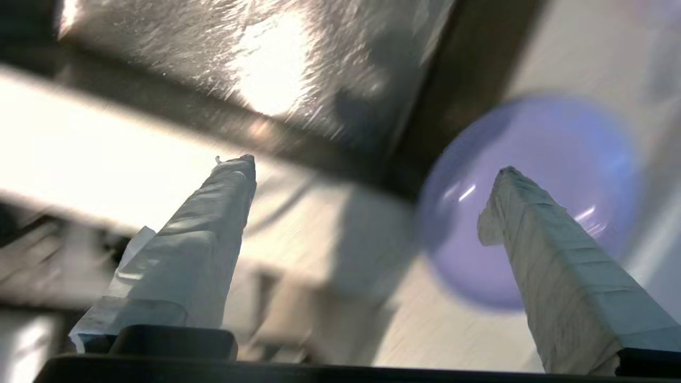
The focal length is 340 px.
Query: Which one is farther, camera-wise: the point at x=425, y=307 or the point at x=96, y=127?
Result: The point at x=425, y=307, by depth.
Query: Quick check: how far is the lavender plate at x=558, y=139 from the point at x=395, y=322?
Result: About 233 mm apart.
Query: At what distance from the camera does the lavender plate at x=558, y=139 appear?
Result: That's 311 mm.
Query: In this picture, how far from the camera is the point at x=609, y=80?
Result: 307 mm from the camera.
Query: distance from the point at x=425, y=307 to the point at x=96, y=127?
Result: approx 338 mm
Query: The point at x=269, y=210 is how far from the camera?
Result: The depth is 313 mm.
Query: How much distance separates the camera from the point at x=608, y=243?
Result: That's 314 mm.
